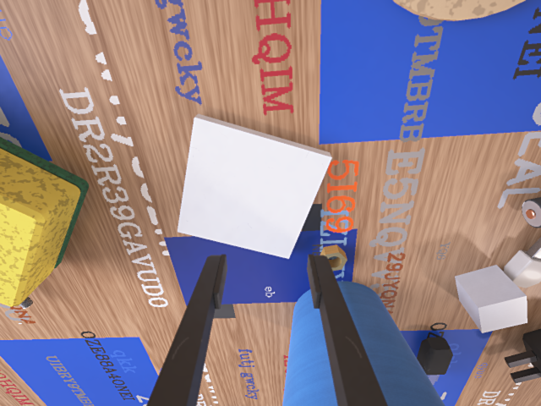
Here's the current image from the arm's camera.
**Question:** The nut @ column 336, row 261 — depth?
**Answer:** Its depth is about 16.1 centimetres.

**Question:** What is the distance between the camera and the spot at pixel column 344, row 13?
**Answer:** About 10.4 centimetres.

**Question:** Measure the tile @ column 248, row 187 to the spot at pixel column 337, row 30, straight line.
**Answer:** Just about 7.3 centimetres.

